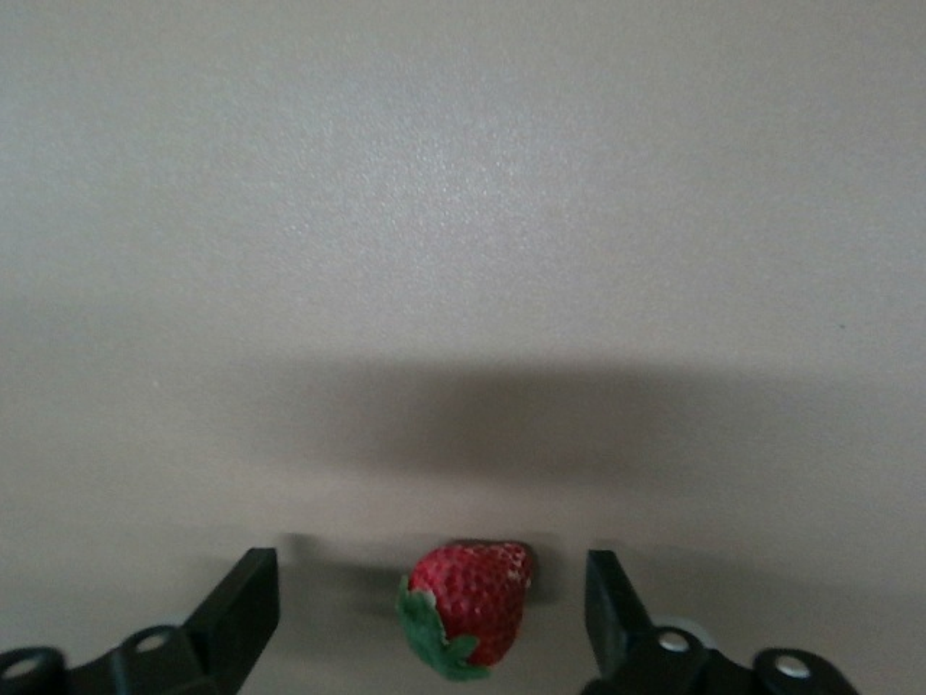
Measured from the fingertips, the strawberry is 3 cm away.
